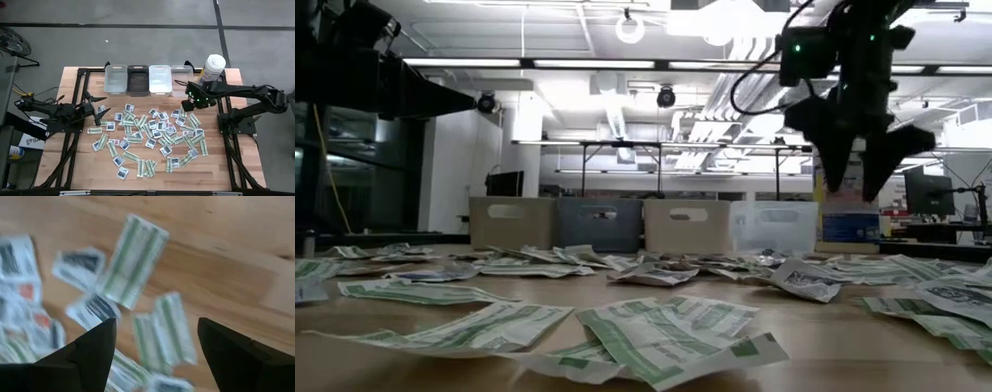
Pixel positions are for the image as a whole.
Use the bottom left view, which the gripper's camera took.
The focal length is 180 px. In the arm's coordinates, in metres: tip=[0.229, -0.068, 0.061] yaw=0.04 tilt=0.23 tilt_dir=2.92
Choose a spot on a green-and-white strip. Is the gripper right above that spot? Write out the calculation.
Green-and-white strip: pixel (131, 261)
Going straight down, the gripper lands at: (170, 292)
Gap right in the image: about -0.040 m
Gap up in the image: about 0.031 m
Image right, in the arm's axes = (cos(yaw), sin(yaw)) = (cos(0.04), sin(0.04)) = (0.999, 0.040)
Image up, in the arm's axes = (-sin(yaw), cos(yaw)) = (-0.040, 0.999)
Move = gap right * image right + gap up * image up = -0.040 * (0.999, 0.040) + 0.031 * (-0.040, 0.999) = (-0.041, 0.029) m
New position = tip + move = (0.229, -0.068) + (-0.041, 0.029) = (0.188, -0.039) m
Distance to move = sqrt((-0.041)^2 + 0.029^2) = 0.050 m
Lined up (within 0.02 m)? 0.050 >= 0.02, so no
